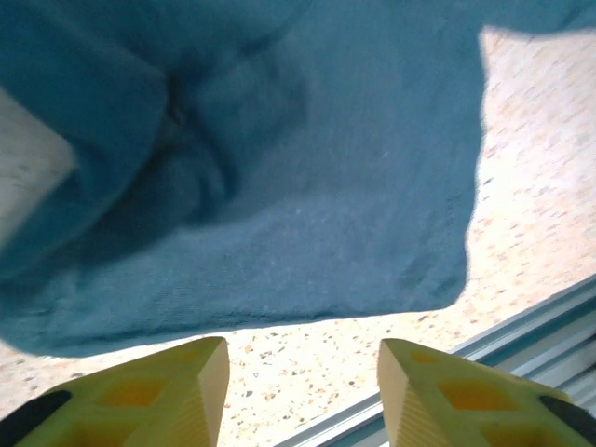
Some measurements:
Q: From where this photo was taken, how far away is the spot at (531,349)? Measure in mm. Number only.
A: 253
Q: how far apart the spot at (180,290) and the spot at (543,194)
Measure in mm. Number only.
A: 216
Q: Which is at less depth: the spot at (180,290) or the spot at (562,196)?
A: spot at (180,290)
Q: The spot at (436,79) is how far from the camera? Measure in mm. Number only.
A: 169
Q: The spot at (96,196) and the spot at (543,194): which of them is farther from the lens?
A: spot at (543,194)
Q: How far back from the lens is the spot at (477,334)? Measure in mm. Number only.
A: 230
